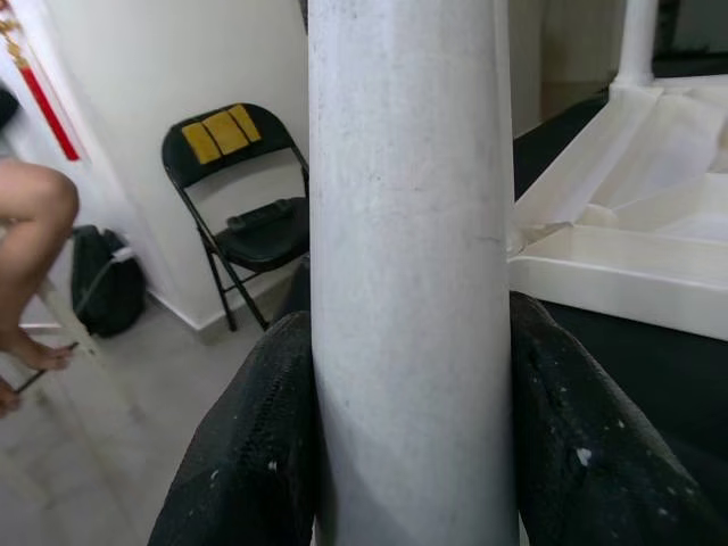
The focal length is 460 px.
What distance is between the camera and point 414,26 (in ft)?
0.211

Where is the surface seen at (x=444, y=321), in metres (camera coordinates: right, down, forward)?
(0.011, 0.008, 0.065)

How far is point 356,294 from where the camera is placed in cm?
6.7

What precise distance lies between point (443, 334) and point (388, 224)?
1.7 cm

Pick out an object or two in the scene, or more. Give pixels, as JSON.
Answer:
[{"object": "black folding chair", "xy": [245, 199]}, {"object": "black bag", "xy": [108, 281]}]

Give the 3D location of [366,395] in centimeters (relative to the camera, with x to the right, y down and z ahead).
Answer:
(0.0, 1.9, 6.6)

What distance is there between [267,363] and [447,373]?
0.089 ft

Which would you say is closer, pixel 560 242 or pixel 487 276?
pixel 487 276

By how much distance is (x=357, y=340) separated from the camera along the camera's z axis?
67 mm

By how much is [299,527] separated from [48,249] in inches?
40.89

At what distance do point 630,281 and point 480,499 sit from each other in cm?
27.5

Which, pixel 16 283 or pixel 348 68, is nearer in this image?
pixel 348 68

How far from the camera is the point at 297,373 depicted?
0.070 m

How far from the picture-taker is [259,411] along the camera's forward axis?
0.062 m

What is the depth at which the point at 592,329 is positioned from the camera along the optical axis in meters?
0.304

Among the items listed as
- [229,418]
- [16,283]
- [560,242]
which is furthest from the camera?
[16,283]

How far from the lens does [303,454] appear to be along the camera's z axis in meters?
0.065

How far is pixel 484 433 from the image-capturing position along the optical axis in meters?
0.067
